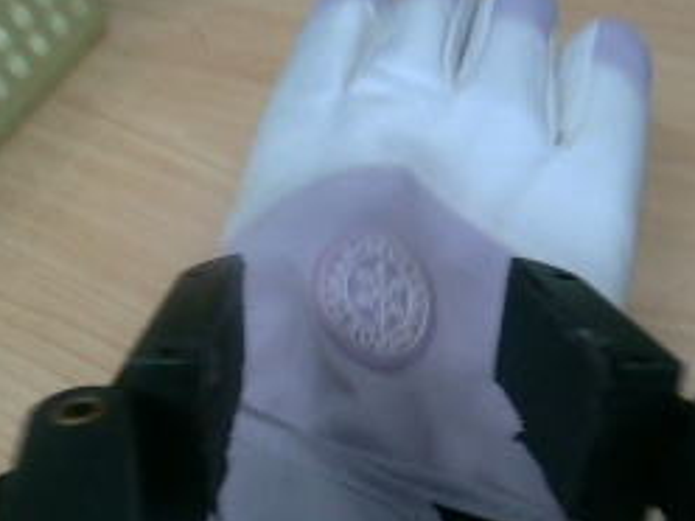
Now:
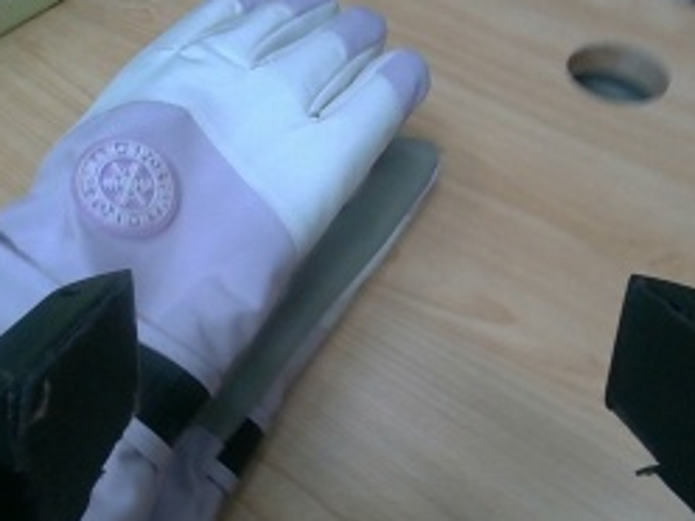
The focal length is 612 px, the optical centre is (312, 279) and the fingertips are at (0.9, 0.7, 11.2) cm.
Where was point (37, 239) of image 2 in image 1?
[281, 388]
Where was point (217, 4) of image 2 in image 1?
[346, 10]
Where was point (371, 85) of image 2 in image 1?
[599, 81]
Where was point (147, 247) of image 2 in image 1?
[419, 371]
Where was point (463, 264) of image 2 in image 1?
out of view
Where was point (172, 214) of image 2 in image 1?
[431, 315]
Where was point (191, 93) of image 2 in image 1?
[399, 145]
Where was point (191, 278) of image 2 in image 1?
[487, 397]
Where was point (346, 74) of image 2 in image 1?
[553, 72]
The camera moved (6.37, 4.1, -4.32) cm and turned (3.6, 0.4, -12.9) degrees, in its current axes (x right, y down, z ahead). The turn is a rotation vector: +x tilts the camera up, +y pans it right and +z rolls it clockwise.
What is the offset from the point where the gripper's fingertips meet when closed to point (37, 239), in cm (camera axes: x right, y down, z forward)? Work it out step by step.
Match in image 1: (281, 388)
Lens distortion: small
Corrected for the turn = (281, 388) rotated by (-3.6, -0.4, 12.9) degrees = (248, 418)
Disparity in x = 248 - 37 = 211 px
Pixels from centre = 248 - 312 = -64 px
Depth = (focal length * move right - pixels from centre * move ahead) / disparity = (612 * 6.37 - (-64) * (-4.32)) / 211 = (3898.44 - 276.48) / 211 = 3621.96 / 211 = 17.2 cm
Right of the camera = (x - centre x) * depth / focal length = (37 - 312) * 17.2 / 612 = -7.7 cm
Down from the camera = (y - centre y) * depth / focal length = (239 - 279) * 17.2 / 612 = -1.1 cm
From the fingertips = (right, down, depth) - fingertips = (-7.7, -1.1, 17.2) - (0.9, 0.7, 11.2) = (-8.6, -1.8, 6.0) cm
Between the fingers? no
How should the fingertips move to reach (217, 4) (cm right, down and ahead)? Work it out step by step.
Match in image 1: (346, 10)
Lens distortion: small
Corrected for the turn = (346, 10) rotated by (-3.6, -0.4, 12.9) degrees = (394, 68)
Disparity in x = 394 - 217 = 177 px
Pixels from centre = 394 - 312 = 82 px
Depth = (focal length * move right - pixels from centre * move ahead) / disparity = (612 * 6.37 - 82 * (-4.32)) / 177 = (3898.44 - (-354.24)) / 177 = 4252.68 / 177 = 24.0 cm
Right of the camera = (x - centre x) * depth / focal length = (217 - 312) * 24.0 / 612 = -3.7 cm
Down from the camera = (y - centre y) * depth / focal length = (4 - 279) * 24.0 / 612 = -10.8 cm
From the fingertips = (right, down, depth) - fingertips = (-3.7, -10.8, 24.0) - (0.9, 0.7, 11.2) = (-4.6, -11.5, 12.8) cm
Between the fingers? no
